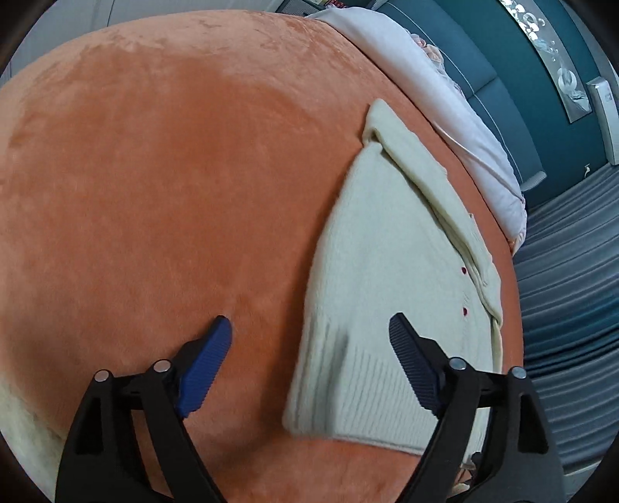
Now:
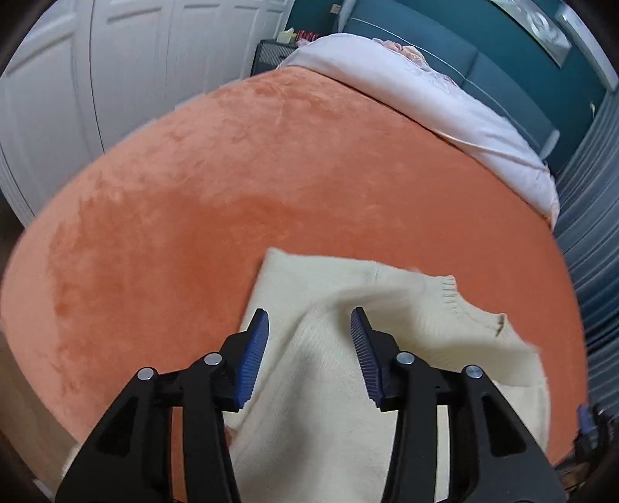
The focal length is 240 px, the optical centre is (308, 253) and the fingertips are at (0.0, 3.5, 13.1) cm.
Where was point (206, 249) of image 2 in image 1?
[216, 111]
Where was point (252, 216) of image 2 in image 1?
[270, 103]
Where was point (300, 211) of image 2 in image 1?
[317, 120]
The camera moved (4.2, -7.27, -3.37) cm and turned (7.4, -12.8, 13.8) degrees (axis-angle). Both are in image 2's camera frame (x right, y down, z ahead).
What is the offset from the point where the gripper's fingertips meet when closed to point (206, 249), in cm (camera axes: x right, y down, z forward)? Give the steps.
In image 1: (216, 111)
Lens distortion: too large to triangulate
Estimated depth ≈ 22.0 cm
Right of the camera ≈ -10.0 cm
Down from the camera ≈ -0.4 cm
Offset = (right, down, depth) - fingertips = (-10.0, -0.4, 22.0) - (0.0, 3.5, 13.1) = (-10.0, -3.9, 8.9) cm
Between the fingers? no
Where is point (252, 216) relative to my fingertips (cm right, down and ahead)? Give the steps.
In image 1: (270, 103)
Lens distortion: too large to triangulate
Estimated depth ≈ 26.0 cm
Right of the camera ≈ -6.3 cm
Down from the camera ≈ -4.1 cm
Offset = (right, down, depth) - fingertips = (-6.3, -4.1, 26.0) - (0.0, 3.5, 13.1) = (-6.3, -7.6, 12.9) cm
Between the fingers? no
